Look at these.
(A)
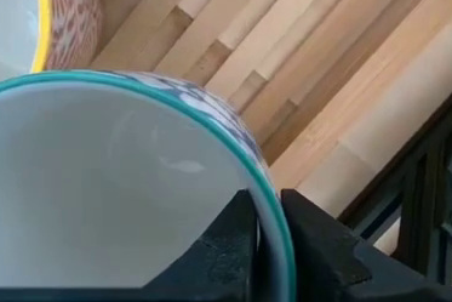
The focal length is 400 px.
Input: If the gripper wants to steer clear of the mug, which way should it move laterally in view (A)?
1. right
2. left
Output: 1. right
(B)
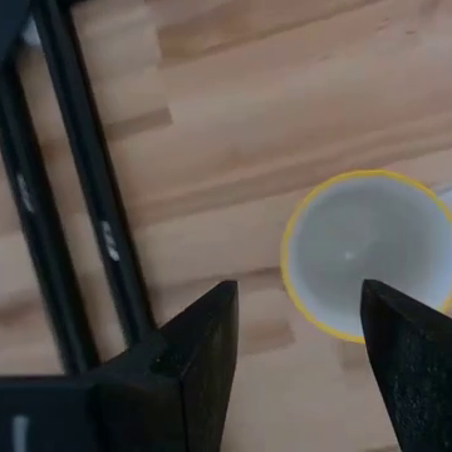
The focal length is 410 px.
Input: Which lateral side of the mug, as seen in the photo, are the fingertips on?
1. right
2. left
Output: 2. left
